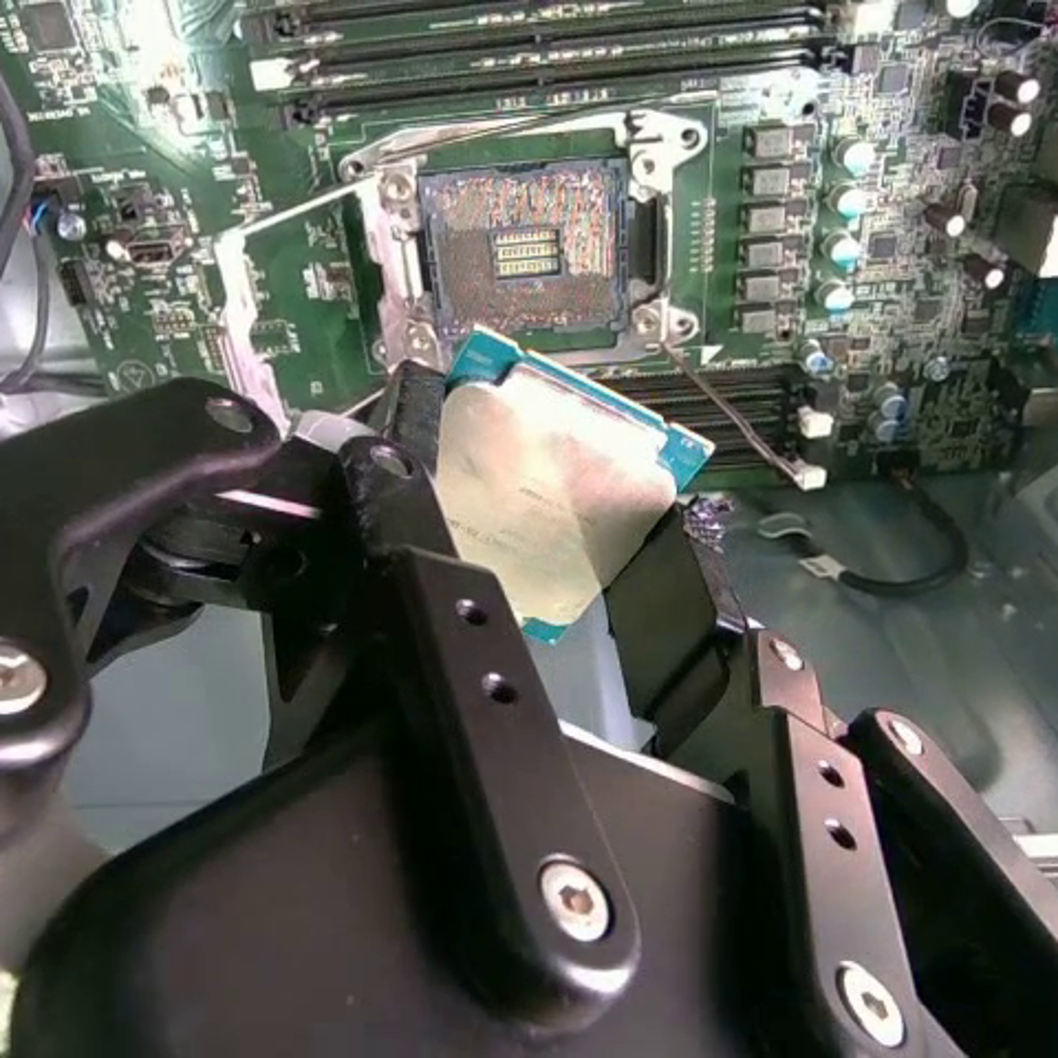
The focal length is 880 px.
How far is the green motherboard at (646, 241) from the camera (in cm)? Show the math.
Physical span: about 28.1 cm
Edge pixels: (58, 241), (999, 241)
Apparent span = 999 - 58 = 941 px
Depth = focal length * physical span / apparent span = 880 * 28.1 / 941 = 26.3 cm
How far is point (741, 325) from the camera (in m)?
0.267
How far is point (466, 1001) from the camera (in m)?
0.059
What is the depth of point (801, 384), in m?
0.274
